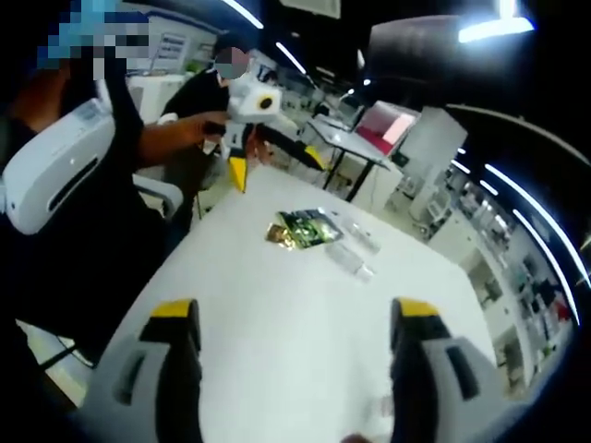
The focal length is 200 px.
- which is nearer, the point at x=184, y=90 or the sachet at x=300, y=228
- The sachet at x=300, y=228.
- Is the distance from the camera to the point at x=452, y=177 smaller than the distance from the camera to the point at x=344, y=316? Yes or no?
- No.
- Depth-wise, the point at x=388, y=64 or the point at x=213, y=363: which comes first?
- The point at x=213, y=363.
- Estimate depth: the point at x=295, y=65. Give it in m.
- 4.4 meters.
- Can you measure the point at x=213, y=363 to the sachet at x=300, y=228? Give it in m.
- 0.3 meters.
